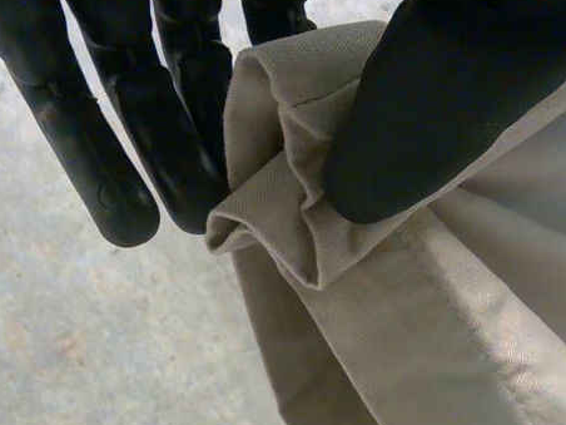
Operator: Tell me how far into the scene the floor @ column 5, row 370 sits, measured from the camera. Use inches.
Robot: 24.4 inches
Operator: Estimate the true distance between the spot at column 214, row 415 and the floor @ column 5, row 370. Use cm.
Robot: 28.8 centimetres
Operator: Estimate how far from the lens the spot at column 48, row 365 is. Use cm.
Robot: 63.4 centimetres
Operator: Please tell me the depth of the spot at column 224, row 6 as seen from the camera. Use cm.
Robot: 80.3 centimetres
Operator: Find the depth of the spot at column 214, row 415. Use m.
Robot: 0.677 metres
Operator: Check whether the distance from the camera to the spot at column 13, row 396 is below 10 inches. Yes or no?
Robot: no
